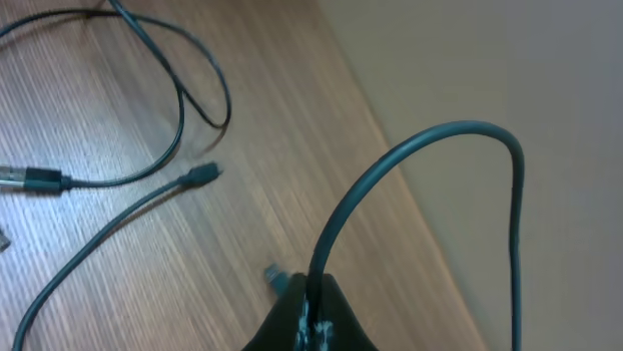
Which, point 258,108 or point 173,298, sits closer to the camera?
point 173,298

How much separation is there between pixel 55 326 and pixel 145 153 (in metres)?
0.122

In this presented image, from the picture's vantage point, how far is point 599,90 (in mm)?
252

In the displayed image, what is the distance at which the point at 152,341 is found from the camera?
0.206m

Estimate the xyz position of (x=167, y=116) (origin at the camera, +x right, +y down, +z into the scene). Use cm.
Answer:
(-11.9, -4.8, 26.9)

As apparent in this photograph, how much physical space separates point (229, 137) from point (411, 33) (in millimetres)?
222

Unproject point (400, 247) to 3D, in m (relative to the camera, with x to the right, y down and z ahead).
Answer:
(0.098, 0.079, 0.358)

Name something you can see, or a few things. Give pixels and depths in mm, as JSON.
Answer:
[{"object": "USB plug", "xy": [25, 180], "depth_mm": 194}, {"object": "small plug", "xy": [203, 174], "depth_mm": 261}]

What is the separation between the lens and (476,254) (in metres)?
0.364

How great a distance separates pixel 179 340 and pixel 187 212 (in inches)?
3.49

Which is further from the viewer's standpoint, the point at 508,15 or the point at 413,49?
the point at 413,49

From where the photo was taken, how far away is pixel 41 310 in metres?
0.184

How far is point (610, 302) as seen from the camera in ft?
0.930

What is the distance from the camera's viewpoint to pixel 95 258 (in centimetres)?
20.6

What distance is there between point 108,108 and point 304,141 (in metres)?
0.175

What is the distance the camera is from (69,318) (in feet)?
0.620

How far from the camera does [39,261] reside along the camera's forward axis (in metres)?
0.191

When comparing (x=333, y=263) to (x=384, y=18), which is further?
(x=384, y=18)
